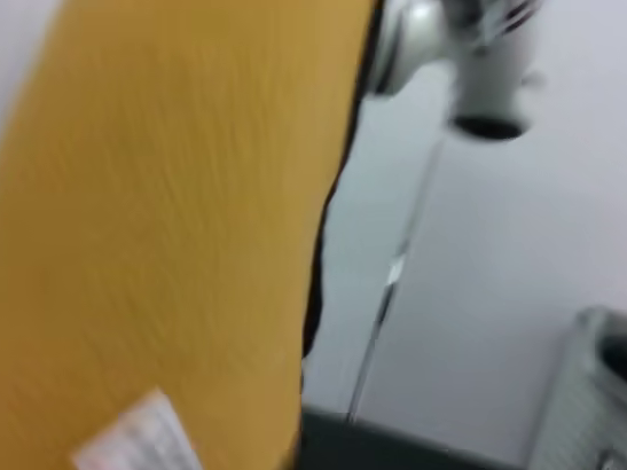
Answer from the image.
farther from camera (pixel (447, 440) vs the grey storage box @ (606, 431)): pixel (447, 440)
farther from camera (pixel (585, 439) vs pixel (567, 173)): pixel (567, 173)
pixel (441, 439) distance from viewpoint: 721 millimetres
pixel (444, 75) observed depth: 694 millimetres
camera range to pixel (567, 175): 691 millimetres
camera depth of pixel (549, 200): 694 millimetres
